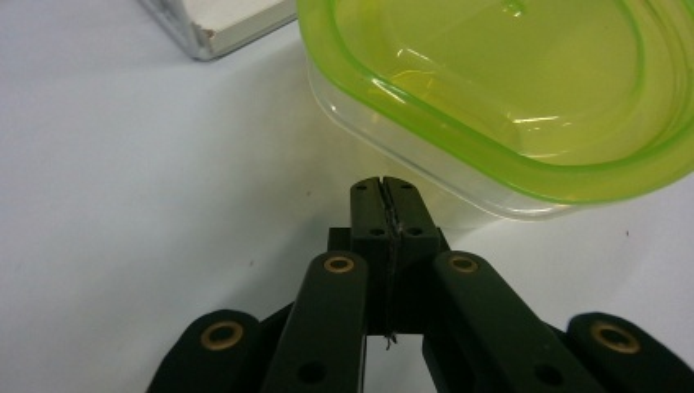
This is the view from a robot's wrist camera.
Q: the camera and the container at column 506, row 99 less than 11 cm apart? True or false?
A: false
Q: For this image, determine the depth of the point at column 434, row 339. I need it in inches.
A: around 2.9 in
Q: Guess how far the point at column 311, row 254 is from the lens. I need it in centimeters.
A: around 11.8 cm
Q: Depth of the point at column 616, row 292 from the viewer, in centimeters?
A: around 12.2 cm
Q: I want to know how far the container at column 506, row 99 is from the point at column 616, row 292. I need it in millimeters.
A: around 83 mm
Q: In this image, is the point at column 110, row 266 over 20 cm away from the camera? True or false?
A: false
